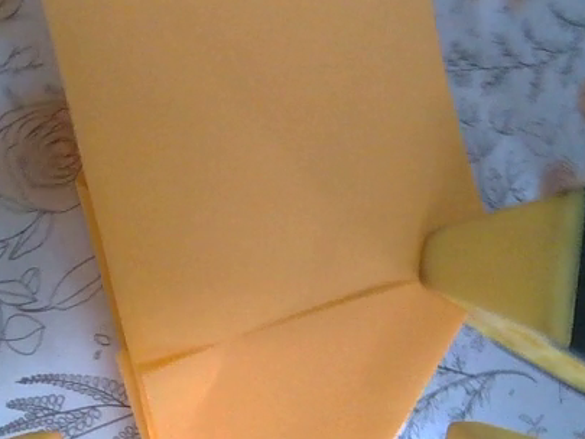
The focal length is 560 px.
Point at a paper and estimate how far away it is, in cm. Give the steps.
Location: (247, 49)
Edges: (104, 258), (471, 179)
Apparent size = √((471 − 104)² + (258 − 179)²) = 375 px
Physical size ≈ 10.3 cm
Distance = focal length × physical size / apparent size = 560 × 10.3 / 375 = 15.4 cm
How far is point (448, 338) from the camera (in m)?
0.151
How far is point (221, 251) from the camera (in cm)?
14.1
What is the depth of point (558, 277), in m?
0.118
